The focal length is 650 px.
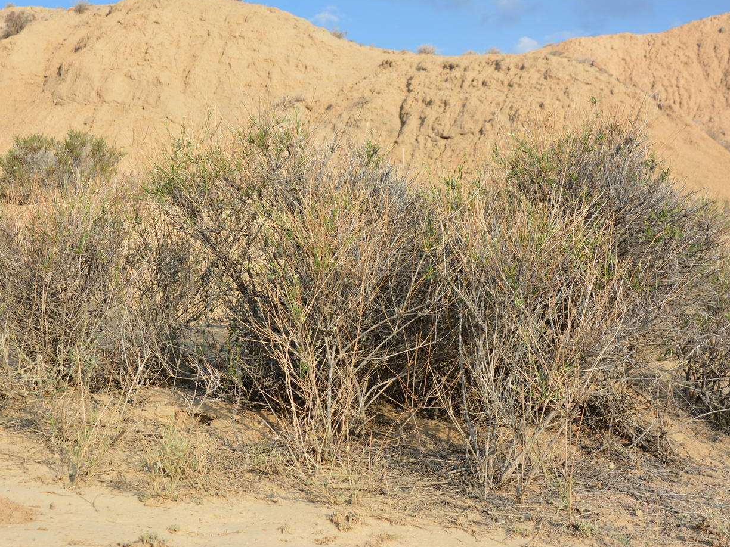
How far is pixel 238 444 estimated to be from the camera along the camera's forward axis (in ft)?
16.6

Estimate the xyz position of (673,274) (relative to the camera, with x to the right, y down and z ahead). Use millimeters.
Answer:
(2716, 8, 5783)

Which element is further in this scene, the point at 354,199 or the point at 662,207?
the point at 662,207

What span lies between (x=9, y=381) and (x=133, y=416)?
1.11 metres

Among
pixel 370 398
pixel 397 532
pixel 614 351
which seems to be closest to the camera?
pixel 397 532

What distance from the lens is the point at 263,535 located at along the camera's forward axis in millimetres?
3752

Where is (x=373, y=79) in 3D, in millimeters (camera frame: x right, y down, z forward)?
(287, -6525, 21844)

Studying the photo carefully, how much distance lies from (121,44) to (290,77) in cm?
609

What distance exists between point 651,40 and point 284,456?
36888 mm

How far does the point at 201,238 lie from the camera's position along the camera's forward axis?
5664mm

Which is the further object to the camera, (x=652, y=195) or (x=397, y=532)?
(x=652, y=195)

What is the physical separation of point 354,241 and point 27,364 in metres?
3.33

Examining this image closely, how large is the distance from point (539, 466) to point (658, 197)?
2891mm

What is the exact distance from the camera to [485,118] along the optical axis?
1846 centimetres

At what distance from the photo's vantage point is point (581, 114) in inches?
282

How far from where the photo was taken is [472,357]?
465 cm

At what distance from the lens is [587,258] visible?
4663 millimetres

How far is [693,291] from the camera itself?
237 inches

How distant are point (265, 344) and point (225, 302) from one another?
0.58 m

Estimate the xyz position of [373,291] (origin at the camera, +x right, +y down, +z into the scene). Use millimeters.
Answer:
(64, 133, 4901)

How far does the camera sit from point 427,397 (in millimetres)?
5349

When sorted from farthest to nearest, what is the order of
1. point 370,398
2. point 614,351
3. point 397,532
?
point 370,398 → point 614,351 → point 397,532

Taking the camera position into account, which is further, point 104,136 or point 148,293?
point 104,136
